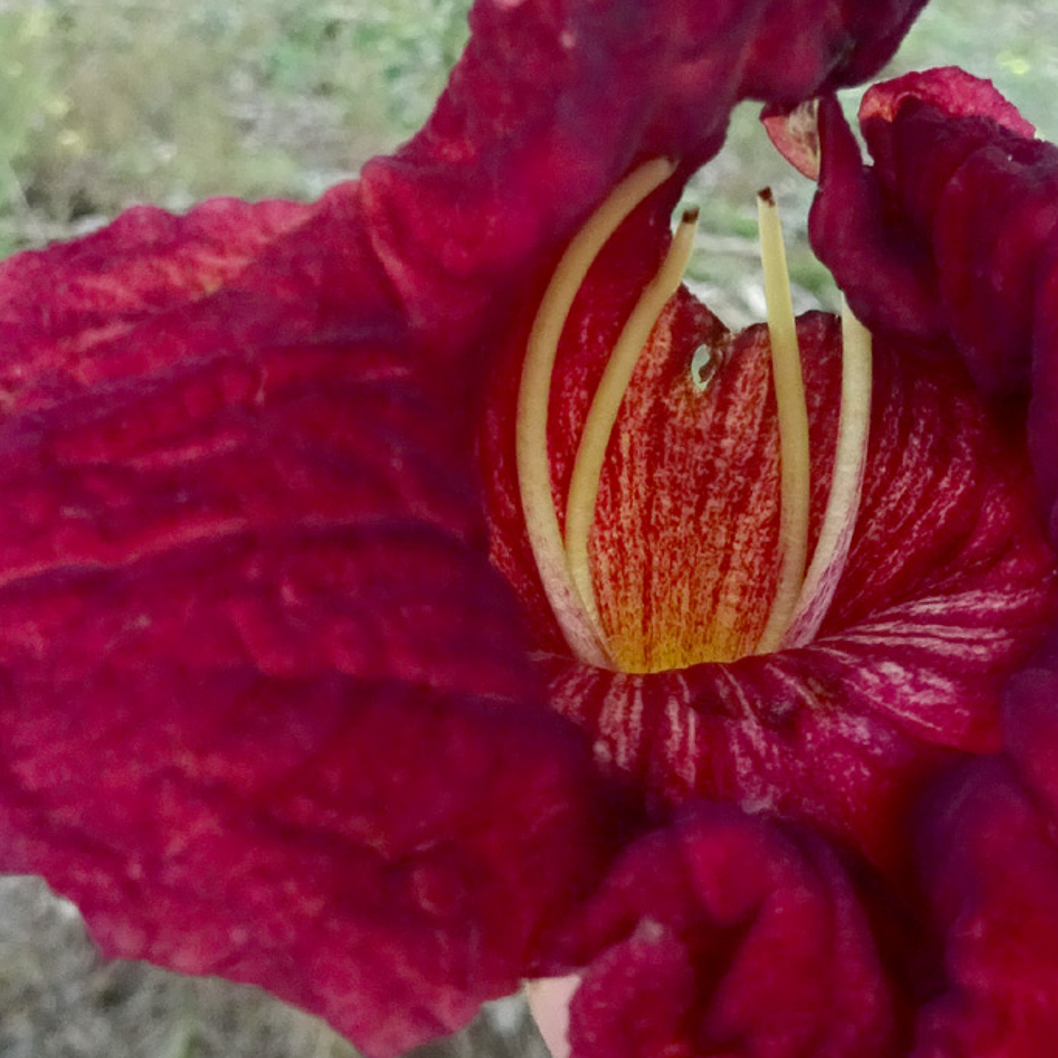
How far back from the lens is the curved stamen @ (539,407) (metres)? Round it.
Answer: 0.18 metres from the camera.
